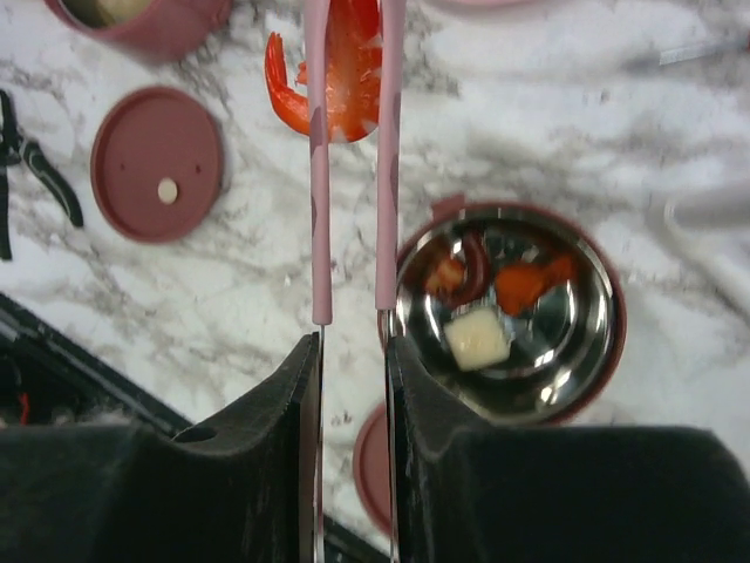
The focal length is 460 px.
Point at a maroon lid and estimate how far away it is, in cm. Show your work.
Location: (157, 158)
Edge pixels: (157, 87), (157, 242)
Size in pixels = 242 - 87 = 155 px
Physical size ≈ 14.1 cm
Depth = focal length · physical size / size in pixels = 460 · 14.1 / 155 = 41.8 cm
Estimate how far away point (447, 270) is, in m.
0.35
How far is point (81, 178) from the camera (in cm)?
46.0
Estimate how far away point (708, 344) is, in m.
0.33
